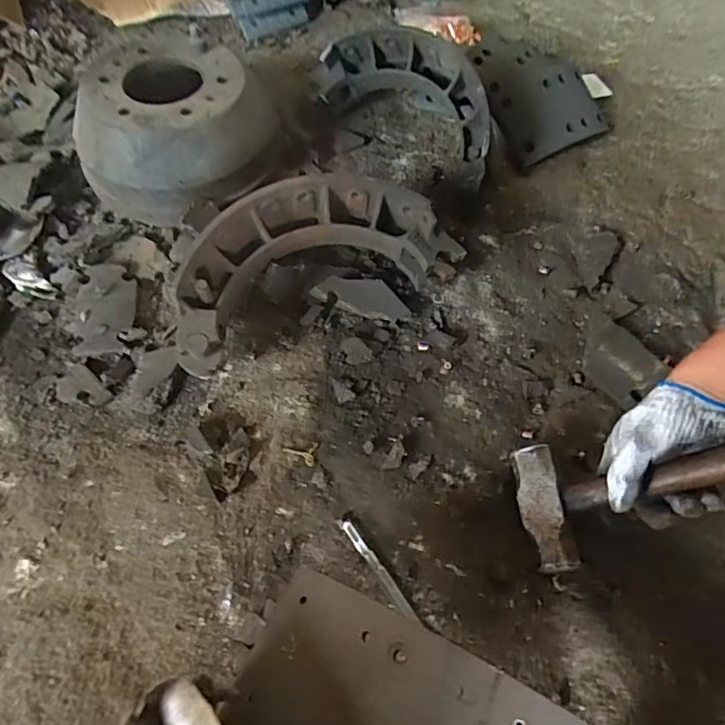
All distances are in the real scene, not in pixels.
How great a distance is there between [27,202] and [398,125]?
61.7 cm

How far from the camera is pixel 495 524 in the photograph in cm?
55.7

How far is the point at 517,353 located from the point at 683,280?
291mm

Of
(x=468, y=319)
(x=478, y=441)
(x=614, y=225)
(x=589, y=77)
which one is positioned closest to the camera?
(x=478, y=441)

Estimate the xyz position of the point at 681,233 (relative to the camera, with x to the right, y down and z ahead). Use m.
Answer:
(0.483, -0.195, 0.785)

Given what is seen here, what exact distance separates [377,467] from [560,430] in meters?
0.223

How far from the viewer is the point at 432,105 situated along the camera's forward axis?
0.906 meters

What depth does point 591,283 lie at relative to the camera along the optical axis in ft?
2.368

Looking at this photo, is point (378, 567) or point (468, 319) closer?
point (378, 567)

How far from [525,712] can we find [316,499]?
0.927ft

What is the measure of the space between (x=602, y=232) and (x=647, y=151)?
220 millimetres

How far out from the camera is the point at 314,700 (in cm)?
36.3

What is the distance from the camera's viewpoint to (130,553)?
54.2 cm

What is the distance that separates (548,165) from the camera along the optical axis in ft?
2.754

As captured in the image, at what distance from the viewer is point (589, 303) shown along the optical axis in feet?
2.344

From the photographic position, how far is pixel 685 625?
52.0cm

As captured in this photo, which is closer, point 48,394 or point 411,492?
point 411,492

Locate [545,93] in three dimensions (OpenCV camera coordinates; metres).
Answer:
(0.299, -0.440, 0.849)

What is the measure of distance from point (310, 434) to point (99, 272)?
1.261 feet

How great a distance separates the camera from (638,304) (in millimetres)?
708

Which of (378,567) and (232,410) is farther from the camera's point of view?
(232,410)

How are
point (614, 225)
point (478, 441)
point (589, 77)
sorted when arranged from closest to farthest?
point (478, 441) < point (614, 225) < point (589, 77)

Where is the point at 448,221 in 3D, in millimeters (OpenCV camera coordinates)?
(124, -204, 749)
